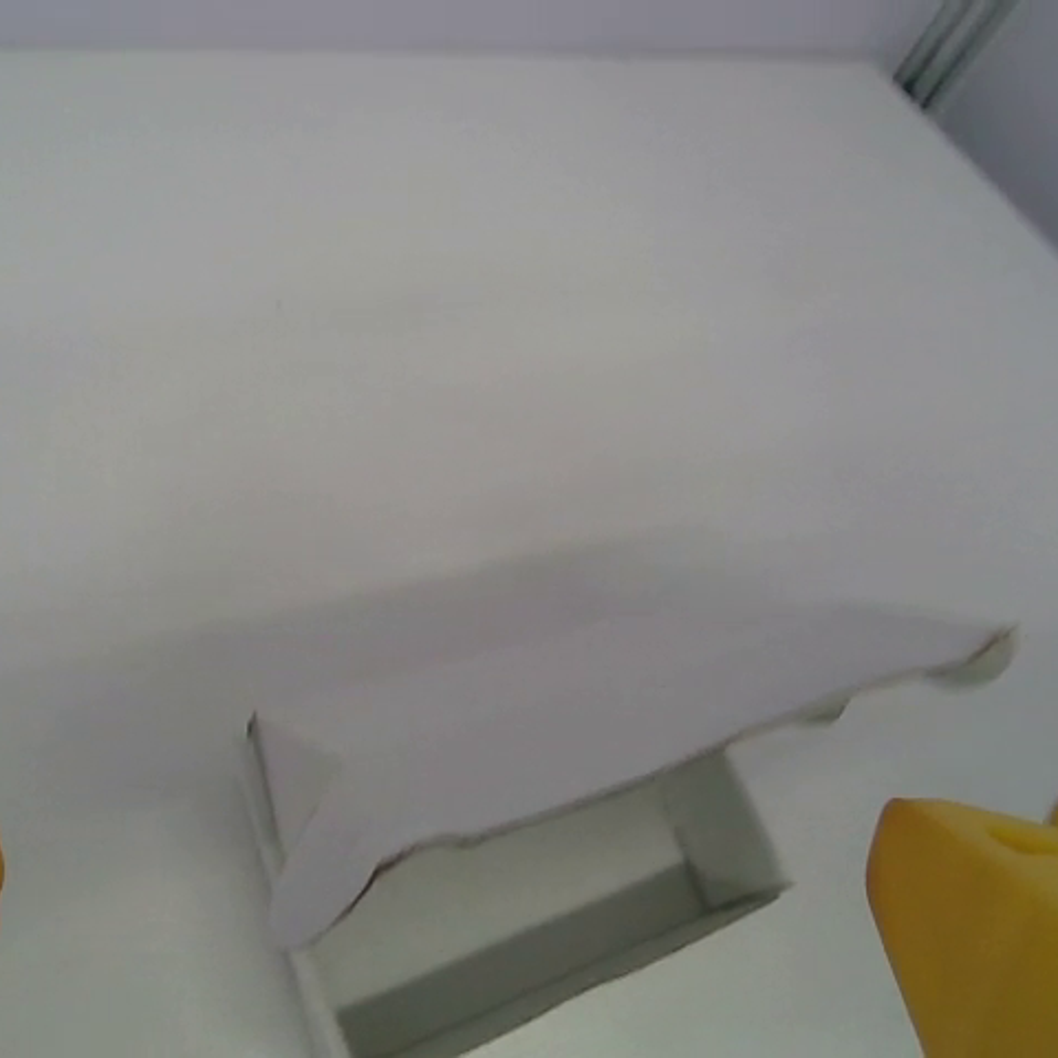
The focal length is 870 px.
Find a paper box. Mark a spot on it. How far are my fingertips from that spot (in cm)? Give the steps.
Where the fingertips would meet: at (418, 849), depth ≈ 9.3 cm
Paper box: at (488, 891), depth ≈ 29.8 cm
Forward = object depth - fingertip depth = 29.8 - 9.3 = 20.5 cm
Right of the fingertips ≈ 2.8 cm
Down from the fingertips ≈ 9.1 cm
Distance = √(forward² + right² + down²) = √(20.5² + 2.8² + 9.1²) = 22.6 cm
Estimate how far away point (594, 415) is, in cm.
43.6
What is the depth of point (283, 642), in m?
0.33
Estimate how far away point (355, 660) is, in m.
0.34
